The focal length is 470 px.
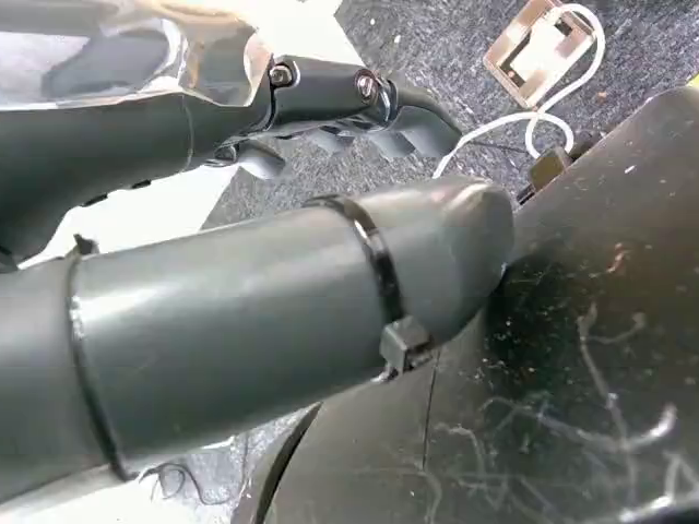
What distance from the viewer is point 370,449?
0.066 meters

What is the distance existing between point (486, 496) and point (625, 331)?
2.0cm

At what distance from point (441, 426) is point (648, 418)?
0.025 meters

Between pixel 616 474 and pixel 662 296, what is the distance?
0.016 m

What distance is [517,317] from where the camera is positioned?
58 millimetres

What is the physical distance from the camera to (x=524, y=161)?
625 mm

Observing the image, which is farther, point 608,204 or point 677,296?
point 608,204

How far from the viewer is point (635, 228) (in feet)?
0.167

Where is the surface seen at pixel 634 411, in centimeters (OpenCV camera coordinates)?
(2.2, 1.2, 3.6)

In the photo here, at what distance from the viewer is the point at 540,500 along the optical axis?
0.126 feet

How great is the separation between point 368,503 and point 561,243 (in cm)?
4.2

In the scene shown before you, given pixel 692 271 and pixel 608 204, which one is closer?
pixel 692 271

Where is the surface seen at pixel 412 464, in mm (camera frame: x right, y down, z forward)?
(8, 24, 56)

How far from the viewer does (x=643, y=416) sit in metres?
0.035

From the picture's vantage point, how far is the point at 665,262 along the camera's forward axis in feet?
0.143

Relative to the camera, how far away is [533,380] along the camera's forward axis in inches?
1.88

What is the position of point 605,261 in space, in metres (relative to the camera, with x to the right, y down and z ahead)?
(0.028, 0.000, 0.051)

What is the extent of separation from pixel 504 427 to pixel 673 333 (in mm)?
18

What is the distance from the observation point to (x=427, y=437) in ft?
0.187
